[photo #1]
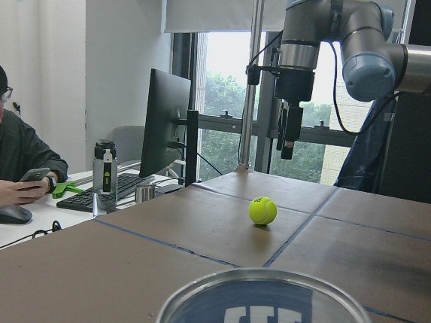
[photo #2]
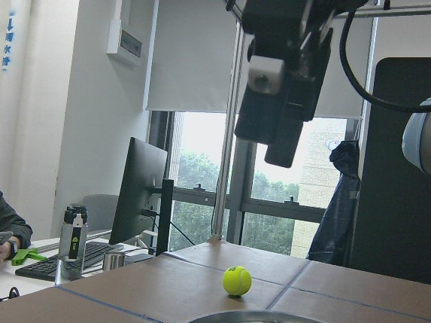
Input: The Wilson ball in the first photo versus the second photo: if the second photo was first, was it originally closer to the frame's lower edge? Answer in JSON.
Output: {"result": "yes"}
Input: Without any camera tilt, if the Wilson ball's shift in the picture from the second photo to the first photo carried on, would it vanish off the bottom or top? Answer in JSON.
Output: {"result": "top"}
